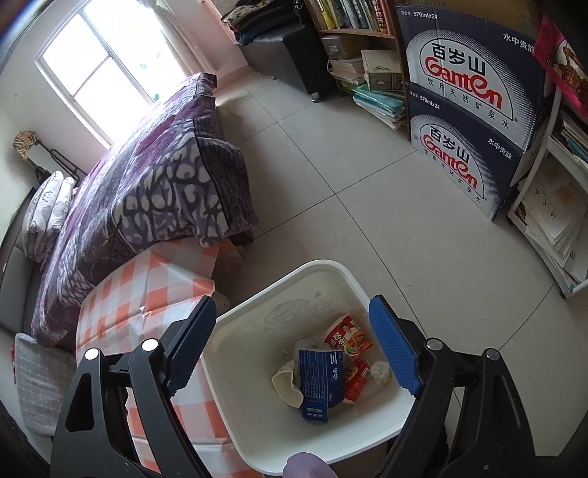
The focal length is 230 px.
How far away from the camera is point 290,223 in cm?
65.8

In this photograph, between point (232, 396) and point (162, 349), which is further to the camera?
point (232, 396)

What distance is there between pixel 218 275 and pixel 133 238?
0.276m

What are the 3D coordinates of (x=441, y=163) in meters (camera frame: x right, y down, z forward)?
(0.427, -0.222, 0.529)

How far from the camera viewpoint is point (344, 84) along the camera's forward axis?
0.818m

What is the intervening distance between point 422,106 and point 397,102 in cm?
11.9

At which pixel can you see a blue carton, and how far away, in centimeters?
(321, 378), 33.7 centimeters

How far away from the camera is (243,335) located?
1.054 feet

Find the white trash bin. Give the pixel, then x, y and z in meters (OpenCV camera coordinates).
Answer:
[257, 316], at (-0.051, 0.104, 0.298)

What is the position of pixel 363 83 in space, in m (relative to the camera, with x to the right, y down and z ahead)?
(0.258, -0.586, 0.671)

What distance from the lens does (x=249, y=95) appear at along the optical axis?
1380 millimetres

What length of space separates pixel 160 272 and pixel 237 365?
23.8cm

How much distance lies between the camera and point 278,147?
0.874 m

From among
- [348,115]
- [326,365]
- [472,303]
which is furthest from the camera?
[348,115]

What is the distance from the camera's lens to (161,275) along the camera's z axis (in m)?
0.387

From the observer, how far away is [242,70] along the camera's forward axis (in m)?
1.758

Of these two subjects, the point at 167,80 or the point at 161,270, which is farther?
the point at 167,80

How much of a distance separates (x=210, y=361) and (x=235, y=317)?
7.3cm

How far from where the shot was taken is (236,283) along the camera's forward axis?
2.043ft

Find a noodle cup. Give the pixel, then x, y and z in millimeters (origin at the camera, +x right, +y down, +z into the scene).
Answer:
[349, 335], at (107, 182, 400)
